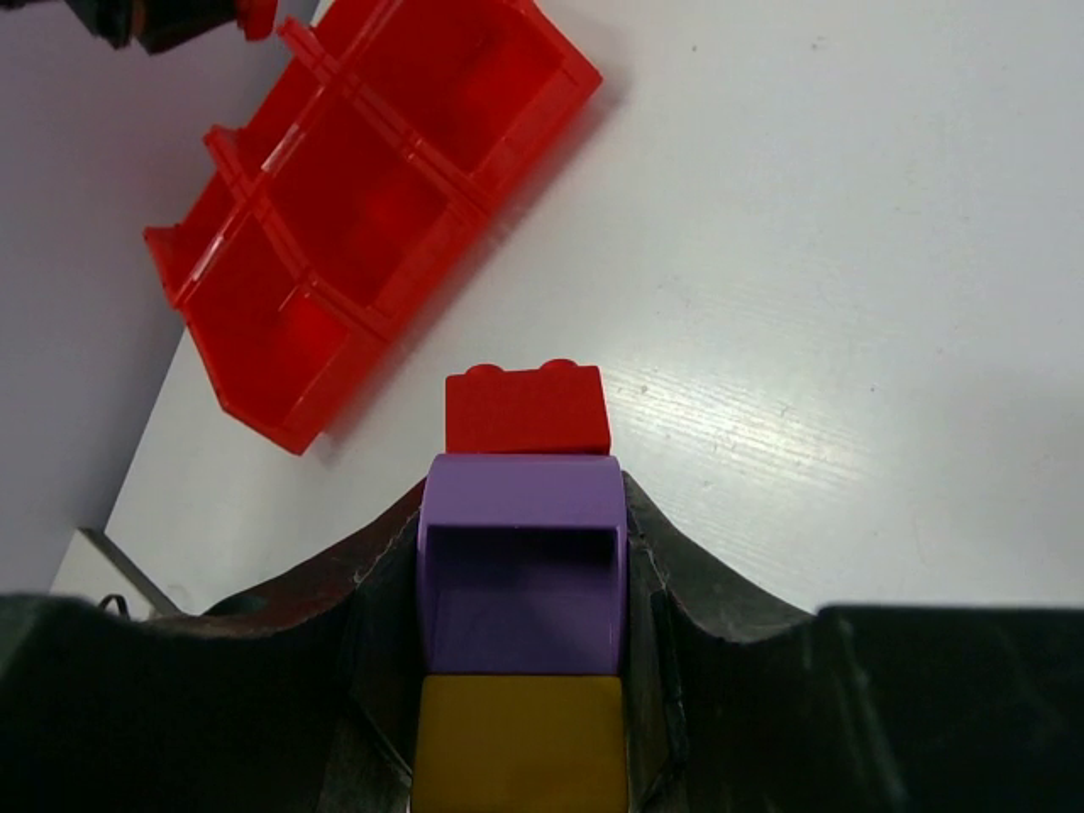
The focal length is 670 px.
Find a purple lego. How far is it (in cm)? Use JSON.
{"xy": [520, 532], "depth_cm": 10.7}
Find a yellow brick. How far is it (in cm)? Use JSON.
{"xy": [510, 744], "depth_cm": 9.6}
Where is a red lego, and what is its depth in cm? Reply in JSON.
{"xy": [547, 410], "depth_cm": 13.3}
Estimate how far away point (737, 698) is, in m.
0.050
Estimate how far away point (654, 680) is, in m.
0.078
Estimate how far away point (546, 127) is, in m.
0.457
